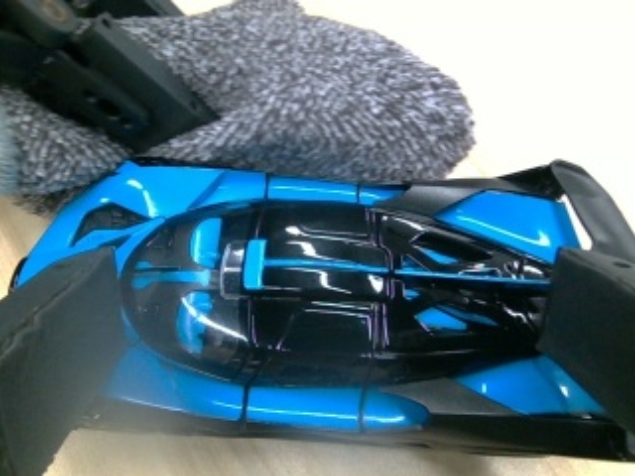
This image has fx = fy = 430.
pixel (231,318) vs pixel (534,36), which is further away
Pixel (534,36).
Estimate the distance that separates pixel (231,318) and pixel (193,209).
Approx. 32 mm.
Depth of pixel (38,62) from the viewer?
Approx. 88 mm.
Pixel (106,286): more than 53 mm from the lens or not?
Yes.
Quick one: depth of pixel (376,421)?
Approx. 87 mm.
